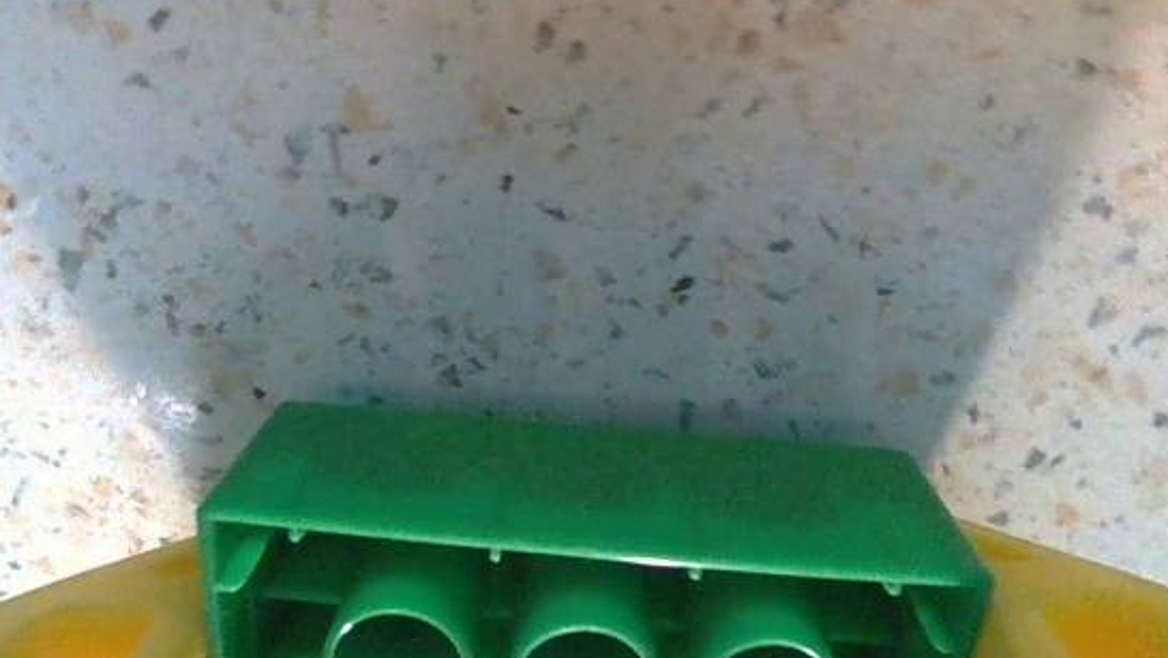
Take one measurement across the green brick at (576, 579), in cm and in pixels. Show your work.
True size: about 6.7 cm
Endpoints: (202, 579), (991, 579)
Size in the image = 991 - 202 = 789 px
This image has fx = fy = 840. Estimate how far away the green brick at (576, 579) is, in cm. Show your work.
Depth = focal length * true size / size in the image = 840 * 6.7 / 789 = 7.1 cm
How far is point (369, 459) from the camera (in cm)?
7.4
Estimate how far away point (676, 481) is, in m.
0.073
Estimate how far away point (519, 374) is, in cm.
8.8
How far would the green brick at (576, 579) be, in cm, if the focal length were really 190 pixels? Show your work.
Depth = focal length * true size / size in the image = 190 * 6.7 / 789 = 1.6 cm
